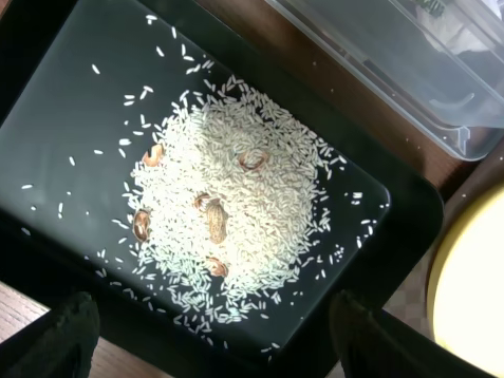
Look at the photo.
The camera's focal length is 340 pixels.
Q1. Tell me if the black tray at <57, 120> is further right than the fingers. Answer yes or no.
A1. No

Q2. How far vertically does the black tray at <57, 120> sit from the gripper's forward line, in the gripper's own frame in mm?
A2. Up: 16 mm

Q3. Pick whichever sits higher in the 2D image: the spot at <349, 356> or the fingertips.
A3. The fingertips

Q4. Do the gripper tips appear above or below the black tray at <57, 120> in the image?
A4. Below

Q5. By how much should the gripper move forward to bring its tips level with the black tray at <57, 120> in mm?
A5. About 141 mm

